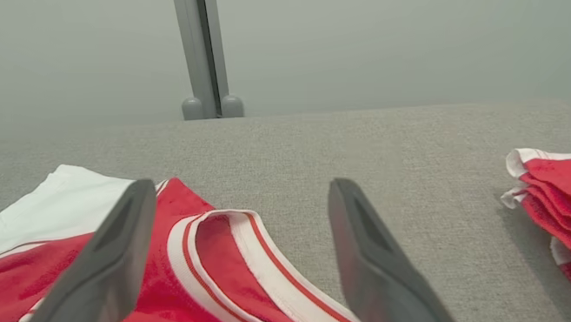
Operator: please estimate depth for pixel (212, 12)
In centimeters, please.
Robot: It's 68.6 cm away.
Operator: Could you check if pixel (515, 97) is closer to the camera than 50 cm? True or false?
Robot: false
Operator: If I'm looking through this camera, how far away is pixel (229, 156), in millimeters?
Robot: Close to 377 mm.
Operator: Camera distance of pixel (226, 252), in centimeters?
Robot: It's roughly 26.4 cm from the lens.
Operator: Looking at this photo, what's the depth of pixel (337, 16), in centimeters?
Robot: 69.2 cm, roughly.
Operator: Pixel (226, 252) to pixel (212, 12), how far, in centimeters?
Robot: My estimate is 52.4 cm.
